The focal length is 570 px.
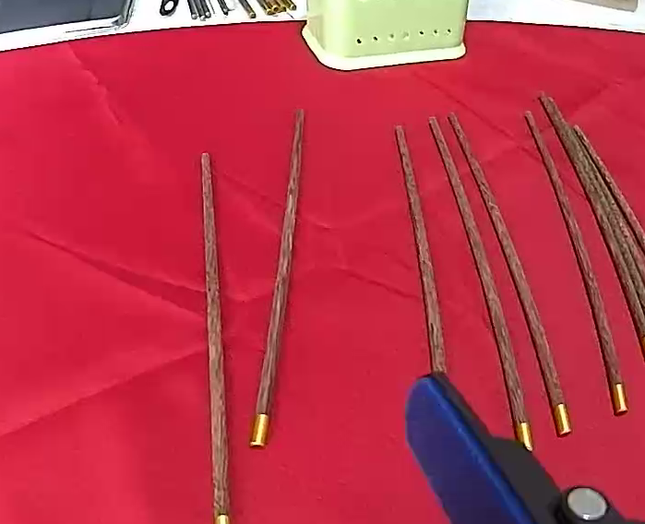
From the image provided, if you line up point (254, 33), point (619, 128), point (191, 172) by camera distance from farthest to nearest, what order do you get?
point (254, 33)
point (619, 128)
point (191, 172)

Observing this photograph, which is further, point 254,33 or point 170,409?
point 254,33

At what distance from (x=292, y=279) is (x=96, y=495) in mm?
159

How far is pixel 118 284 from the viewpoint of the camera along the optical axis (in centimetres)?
31.1

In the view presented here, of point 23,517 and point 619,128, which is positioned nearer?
point 23,517

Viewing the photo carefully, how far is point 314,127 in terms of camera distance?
0.41 meters

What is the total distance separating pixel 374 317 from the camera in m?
0.31

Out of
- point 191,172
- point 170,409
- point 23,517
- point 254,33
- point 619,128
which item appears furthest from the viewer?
point 254,33

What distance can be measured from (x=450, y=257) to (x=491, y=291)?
3.5 centimetres

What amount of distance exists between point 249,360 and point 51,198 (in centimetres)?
18.2

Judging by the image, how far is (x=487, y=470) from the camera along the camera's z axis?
0.09m

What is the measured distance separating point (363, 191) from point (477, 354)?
13.3 cm

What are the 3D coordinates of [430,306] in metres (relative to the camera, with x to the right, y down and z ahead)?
(0.061, 0.025, 0.314)

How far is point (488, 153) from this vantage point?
409mm

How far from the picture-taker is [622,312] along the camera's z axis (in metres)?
0.33

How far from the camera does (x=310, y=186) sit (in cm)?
37.2

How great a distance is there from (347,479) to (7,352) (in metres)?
0.19

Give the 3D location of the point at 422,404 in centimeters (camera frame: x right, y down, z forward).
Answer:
(2.2, 3.0, 11.9)

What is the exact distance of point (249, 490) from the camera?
0.806 feet

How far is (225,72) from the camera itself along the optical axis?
45.5 centimetres

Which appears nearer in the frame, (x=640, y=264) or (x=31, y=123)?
(x=640, y=264)

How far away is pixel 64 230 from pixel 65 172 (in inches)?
2.26

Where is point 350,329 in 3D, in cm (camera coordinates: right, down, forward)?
(1.5, 3.6, 30.5)
